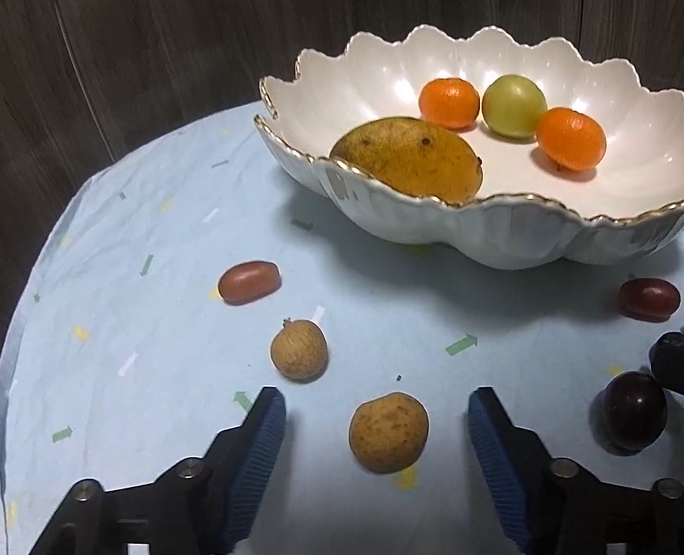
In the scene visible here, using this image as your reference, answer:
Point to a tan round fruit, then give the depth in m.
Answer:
(387,431), 0.110 m

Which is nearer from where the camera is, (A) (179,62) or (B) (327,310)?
(B) (327,310)

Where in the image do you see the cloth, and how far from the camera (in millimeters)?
(162, 247), 223 millimeters

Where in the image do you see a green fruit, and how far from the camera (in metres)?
(512,106), 0.222 metres

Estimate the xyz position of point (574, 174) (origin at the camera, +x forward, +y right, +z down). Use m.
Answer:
(0.207, 0.147, -0.068)

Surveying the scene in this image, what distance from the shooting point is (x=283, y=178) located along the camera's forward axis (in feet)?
0.84

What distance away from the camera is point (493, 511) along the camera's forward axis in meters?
0.10

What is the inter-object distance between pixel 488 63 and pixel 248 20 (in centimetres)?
35.1

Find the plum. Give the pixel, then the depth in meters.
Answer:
(633, 411), 0.094 meters

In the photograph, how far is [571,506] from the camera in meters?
0.06

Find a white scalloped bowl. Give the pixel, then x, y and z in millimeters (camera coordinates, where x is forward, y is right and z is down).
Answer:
[505, 240], at (117, 53, -13)

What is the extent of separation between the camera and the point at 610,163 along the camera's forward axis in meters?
0.21

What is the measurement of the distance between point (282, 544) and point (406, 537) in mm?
41

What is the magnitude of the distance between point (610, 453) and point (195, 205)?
0.27 m

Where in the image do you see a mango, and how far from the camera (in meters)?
(407, 158), 0.163 meters

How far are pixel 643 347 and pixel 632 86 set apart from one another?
0.21 meters

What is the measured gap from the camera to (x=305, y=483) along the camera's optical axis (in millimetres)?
119

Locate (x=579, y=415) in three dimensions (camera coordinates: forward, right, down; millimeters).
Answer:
(117, 88, 51)

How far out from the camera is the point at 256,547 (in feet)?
0.34

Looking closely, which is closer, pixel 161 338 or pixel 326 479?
pixel 326 479

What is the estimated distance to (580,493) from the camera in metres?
0.06

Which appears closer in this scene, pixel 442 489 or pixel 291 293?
pixel 442 489

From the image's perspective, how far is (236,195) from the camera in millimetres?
250
